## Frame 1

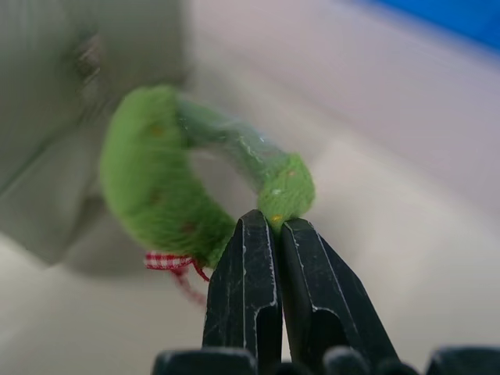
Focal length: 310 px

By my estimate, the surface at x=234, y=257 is 0.070 m from the camera.
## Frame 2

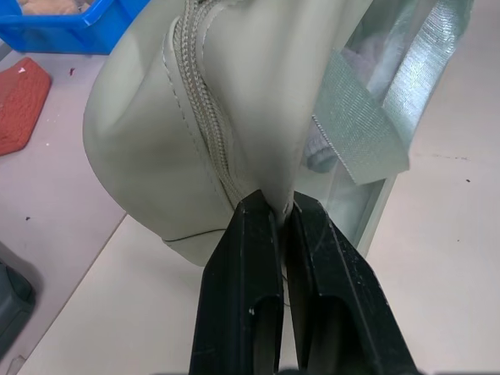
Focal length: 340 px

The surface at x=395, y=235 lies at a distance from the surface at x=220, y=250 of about 0.163 m.
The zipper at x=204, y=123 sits 0.096 m from the camera.
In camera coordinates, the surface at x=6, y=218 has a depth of 0.324 m.
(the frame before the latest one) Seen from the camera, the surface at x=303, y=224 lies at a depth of 0.084 m.
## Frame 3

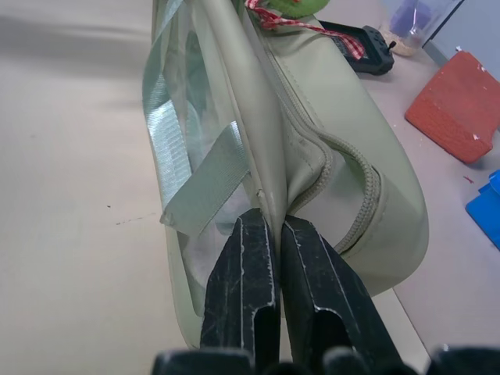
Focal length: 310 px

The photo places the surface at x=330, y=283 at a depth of 0.064 m.
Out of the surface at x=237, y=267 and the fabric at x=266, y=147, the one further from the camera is the fabric at x=266, y=147.
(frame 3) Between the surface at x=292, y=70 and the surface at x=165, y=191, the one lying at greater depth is the surface at x=165, y=191.
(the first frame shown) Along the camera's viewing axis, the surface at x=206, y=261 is 0.104 m out.
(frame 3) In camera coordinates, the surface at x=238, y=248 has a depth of 0.073 m.
